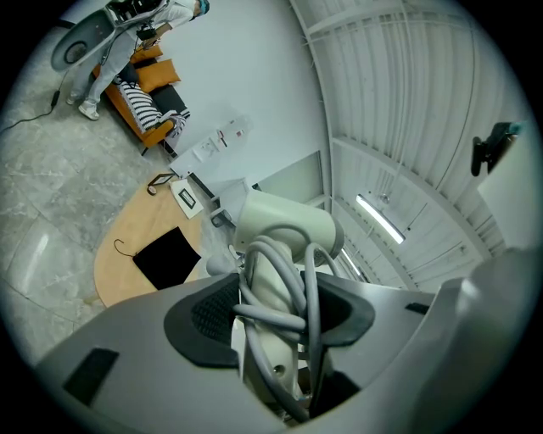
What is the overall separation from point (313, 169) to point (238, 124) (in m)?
2.09

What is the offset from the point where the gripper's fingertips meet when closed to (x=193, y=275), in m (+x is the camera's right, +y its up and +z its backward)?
(-0.413, -0.289, -0.484)

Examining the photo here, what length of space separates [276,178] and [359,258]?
3.87m

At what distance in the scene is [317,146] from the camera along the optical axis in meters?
2.37

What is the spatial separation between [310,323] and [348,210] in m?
3.72

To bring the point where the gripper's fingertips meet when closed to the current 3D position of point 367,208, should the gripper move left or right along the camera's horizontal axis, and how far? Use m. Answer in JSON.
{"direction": "right", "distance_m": 1.777}

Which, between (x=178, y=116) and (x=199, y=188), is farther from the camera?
(x=199, y=188)

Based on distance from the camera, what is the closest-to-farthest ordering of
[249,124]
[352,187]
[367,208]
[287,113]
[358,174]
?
[249,124] → [287,113] → [367,208] → [358,174] → [352,187]

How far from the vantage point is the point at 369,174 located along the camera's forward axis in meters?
1.95

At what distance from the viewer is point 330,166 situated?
288.7 centimetres

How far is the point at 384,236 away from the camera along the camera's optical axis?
2.25 meters

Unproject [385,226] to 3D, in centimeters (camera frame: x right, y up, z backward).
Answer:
(193.0, -23.0, -167.7)

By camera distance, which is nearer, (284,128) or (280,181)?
(284,128)

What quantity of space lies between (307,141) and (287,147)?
449mm

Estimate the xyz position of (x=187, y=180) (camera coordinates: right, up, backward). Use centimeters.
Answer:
(-128.4, 52.3, -180.6)

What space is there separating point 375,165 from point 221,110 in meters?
2.55

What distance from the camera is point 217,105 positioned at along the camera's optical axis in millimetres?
1380

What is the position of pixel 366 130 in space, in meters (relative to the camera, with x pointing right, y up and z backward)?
(1.507, 1.288, -1.491)

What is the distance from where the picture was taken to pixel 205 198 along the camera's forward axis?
7.005 ft

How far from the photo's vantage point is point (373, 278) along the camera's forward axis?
10.480 ft

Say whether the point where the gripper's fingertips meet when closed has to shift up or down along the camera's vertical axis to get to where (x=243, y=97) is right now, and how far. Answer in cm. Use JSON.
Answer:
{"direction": "up", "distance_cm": 166.9}

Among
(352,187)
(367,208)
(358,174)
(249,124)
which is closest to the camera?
(249,124)

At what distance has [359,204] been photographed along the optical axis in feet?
8.90

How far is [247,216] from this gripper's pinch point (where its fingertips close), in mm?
60

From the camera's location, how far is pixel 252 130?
179.5 cm

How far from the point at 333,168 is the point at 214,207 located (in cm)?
275.7

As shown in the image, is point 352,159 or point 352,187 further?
point 352,187
